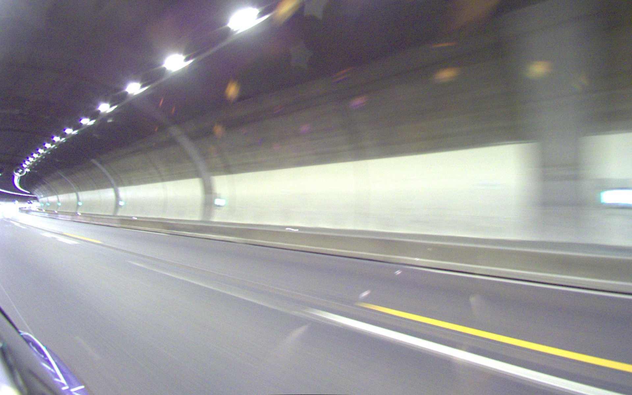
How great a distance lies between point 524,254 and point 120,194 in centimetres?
3863

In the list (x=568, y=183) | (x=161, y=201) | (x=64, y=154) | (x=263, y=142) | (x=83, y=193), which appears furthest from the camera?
(x=83, y=193)

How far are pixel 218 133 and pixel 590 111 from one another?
16.6m

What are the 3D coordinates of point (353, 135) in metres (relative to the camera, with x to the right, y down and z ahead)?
(1.79, -2.51, 13.88)

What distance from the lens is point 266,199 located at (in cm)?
1872

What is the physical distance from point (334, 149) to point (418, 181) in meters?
4.05

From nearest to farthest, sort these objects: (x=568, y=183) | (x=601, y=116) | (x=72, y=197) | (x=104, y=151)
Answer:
(x=601, y=116)
(x=568, y=183)
(x=104, y=151)
(x=72, y=197)

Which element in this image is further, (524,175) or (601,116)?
(524,175)

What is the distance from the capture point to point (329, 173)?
15510mm

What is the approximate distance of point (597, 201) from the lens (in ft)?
30.1

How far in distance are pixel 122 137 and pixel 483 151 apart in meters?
25.8

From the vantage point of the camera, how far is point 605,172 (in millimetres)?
9095

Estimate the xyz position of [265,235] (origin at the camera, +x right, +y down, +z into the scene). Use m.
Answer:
(-1.46, 1.22, 10.49)

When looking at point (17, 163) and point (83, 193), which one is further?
point (17, 163)

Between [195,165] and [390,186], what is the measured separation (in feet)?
49.2

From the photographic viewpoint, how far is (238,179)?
20446mm

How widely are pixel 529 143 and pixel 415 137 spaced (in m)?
3.61

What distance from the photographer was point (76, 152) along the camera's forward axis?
115ft

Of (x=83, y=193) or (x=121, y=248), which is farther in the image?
(x=83, y=193)

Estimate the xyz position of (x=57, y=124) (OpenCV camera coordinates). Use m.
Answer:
(-21.42, -5.87, 27.73)

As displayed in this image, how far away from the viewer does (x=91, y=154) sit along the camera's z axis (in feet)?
110

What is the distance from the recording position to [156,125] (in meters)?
21.8

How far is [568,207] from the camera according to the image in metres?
9.59
